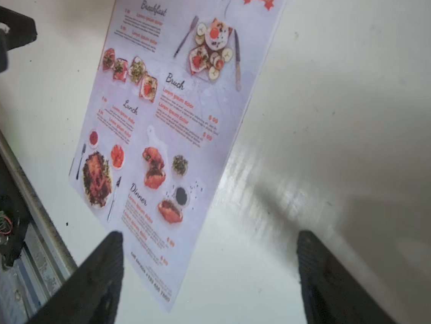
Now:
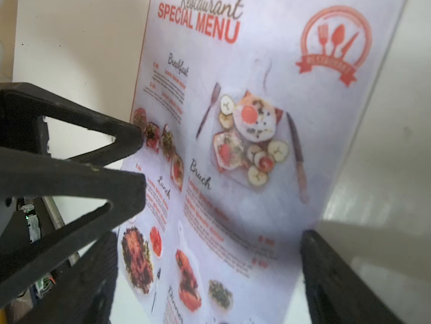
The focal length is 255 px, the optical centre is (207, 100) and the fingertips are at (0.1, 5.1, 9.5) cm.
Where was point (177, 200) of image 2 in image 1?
[147, 111]
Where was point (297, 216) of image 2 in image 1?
[233, 100]
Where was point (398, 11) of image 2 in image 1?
out of view
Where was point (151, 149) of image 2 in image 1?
[118, 80]
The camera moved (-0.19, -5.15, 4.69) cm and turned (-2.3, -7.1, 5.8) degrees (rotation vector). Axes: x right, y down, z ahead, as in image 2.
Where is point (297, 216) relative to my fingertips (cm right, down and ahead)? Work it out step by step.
In image 1: (233, 100)
Lens distortion: small
Without the rotation = (233, 100) rotated by (2.3, 7.1, -5.8) degrees = (265, 85)
Disparity in y = 85 − 216 = -131 px
Pixels from centre = 85 − 100 = -15 px
Depth = (focal length × move down − pixels from centre × move ahead) / disparity = (255 × (-5.15) − (-15) × 4.69) / (-131) = (-1313.25 − (-70.35)) / (-131) = -1242.9 / (-131) = 9.5 cm
Right of the camera ≈ 3.3 cm
Down from the camera ≈ 4.0 cm
From the fingertips = (right, down, depth) − fingertips = (3.3, 4.0, 9.5) − (0.1, 5.1, 9.5) = (3.2, -1.1, 0.0) cm
Between the fingers? maybe
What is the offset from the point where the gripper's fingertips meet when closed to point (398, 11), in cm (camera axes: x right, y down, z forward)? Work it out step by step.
In image 1: out of view, so can't triangulate
Depth by eye ≈ 7.7 cm
Right of the camera ≈ 5.8 cm
Down from the camera ≈ -2.5 cm
From the fingertips = (right, down, depth) − fingertips = (5.8, -2.5, 7.7) − (0.1, 5.1, 9.5) = (5.7, -7.6, -1.8) cm
Between the fingers? no
